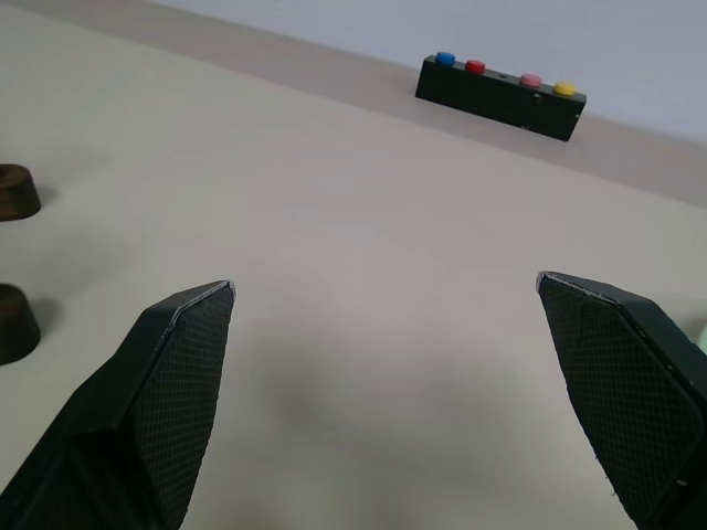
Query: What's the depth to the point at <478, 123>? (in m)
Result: The point at <478, 123> sits about 0.465 m away.
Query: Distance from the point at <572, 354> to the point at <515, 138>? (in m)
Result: Estimated: 0.403 m.
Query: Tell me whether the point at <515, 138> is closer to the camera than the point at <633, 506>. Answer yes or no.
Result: No.
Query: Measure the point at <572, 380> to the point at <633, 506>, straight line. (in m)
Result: Straight line: 0.024 m.
